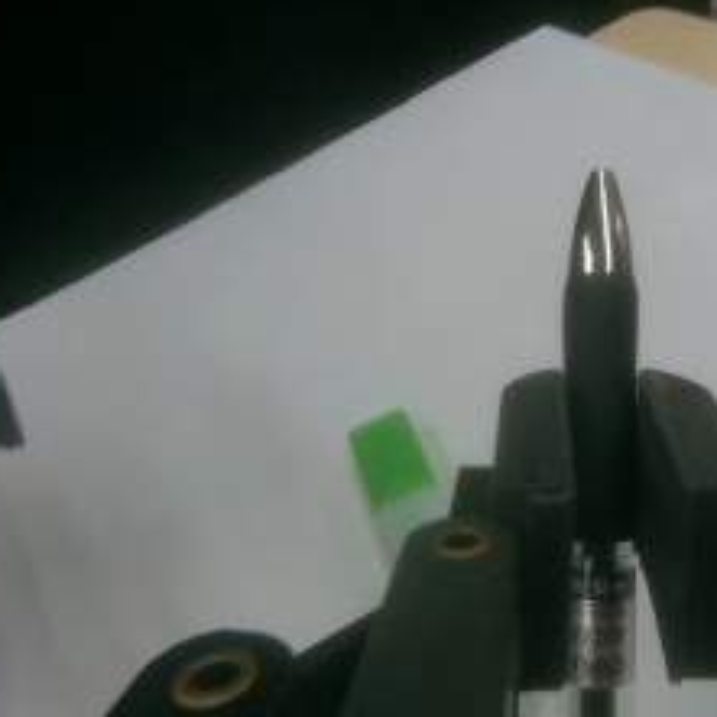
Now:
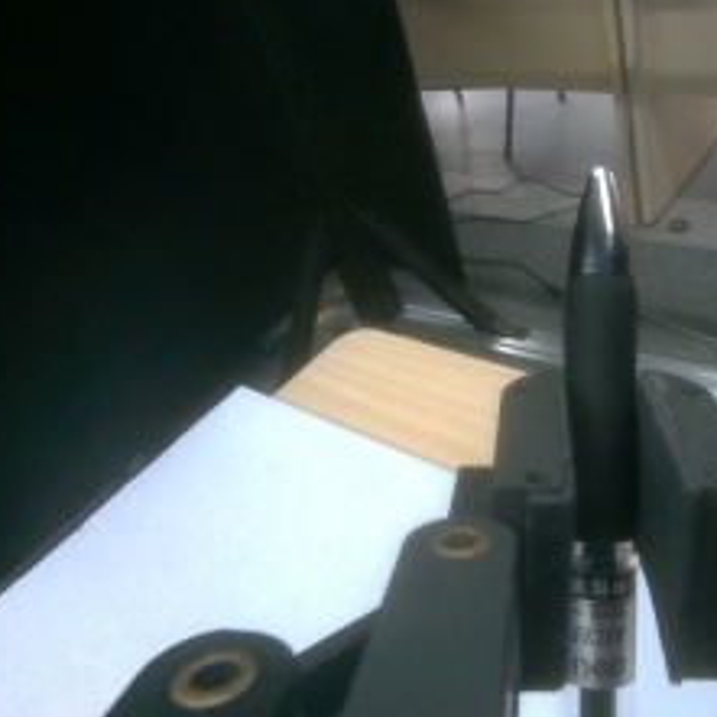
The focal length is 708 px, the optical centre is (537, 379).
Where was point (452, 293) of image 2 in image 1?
hidden
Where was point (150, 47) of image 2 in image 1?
out of view
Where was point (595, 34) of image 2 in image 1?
out of view
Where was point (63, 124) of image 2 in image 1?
out of view
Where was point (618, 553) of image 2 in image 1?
on the gripper
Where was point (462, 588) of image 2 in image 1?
on the gripper
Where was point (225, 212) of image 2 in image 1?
out of view
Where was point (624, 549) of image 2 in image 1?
on the gripper
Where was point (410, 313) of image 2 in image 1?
hidden
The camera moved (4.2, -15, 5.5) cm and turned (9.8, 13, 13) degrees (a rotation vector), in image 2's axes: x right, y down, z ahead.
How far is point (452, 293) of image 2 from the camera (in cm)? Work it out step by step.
Match in image 1: hidden, so can't triangulate
Estimated depth ~ 147.1 cm
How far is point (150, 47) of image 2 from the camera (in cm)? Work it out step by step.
Match in image 1: out of view, so can't triangulate
Estimated depth ~ 101.7 cm
